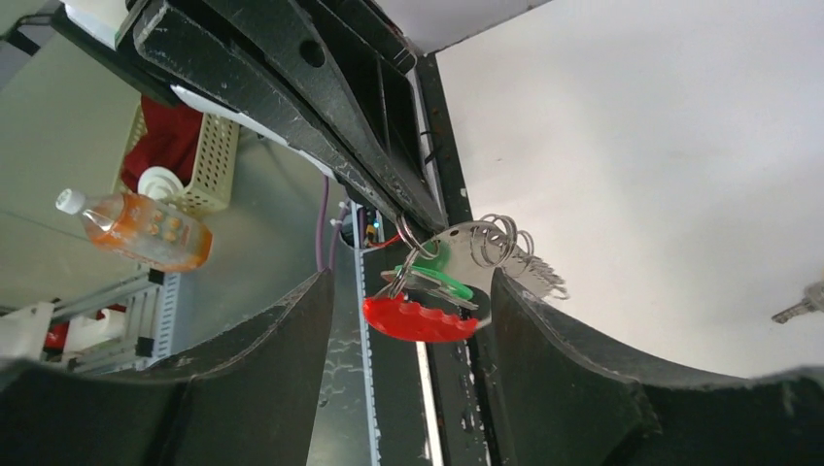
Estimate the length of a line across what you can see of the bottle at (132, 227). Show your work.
True size ≈ 8.9 cm
Edge pixels: (122, 255), (144, 196)
Size in the image = √((144 - 122)² + (255 - 196)²) = 63 px
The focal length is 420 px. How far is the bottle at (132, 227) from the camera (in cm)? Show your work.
Depth = focal length · true size / size in the image = 420 · 8.9 / 63 = 59.3 cm
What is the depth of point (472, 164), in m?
0.55
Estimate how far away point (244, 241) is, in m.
0.66
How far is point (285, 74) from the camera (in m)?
0.15
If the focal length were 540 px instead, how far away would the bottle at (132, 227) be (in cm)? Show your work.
Depth = focal length · true size / size in the image = 540 · 8.9 / 63 = 76.3 cm
